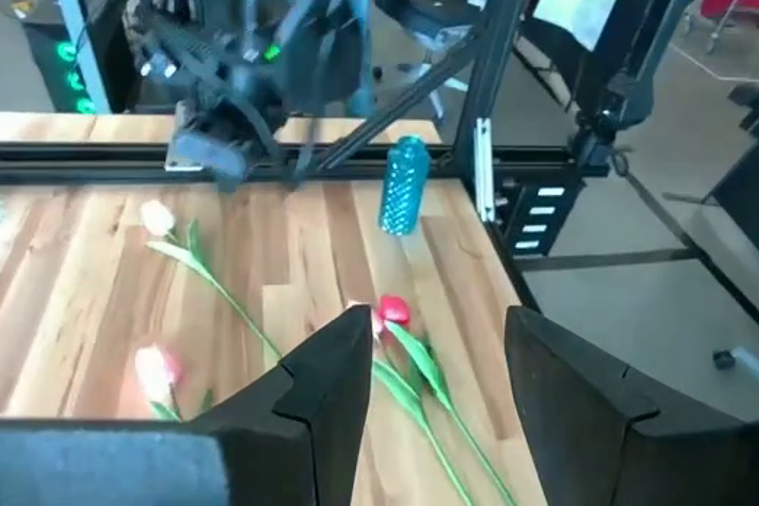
The fingertips would come level with the leaf seen at 413,345 after a forward move of 33.8cm.
In the gripper's frame, the leaf seen at 413,345 sits relative to its pointing line, up or down, at 21.2cm down.
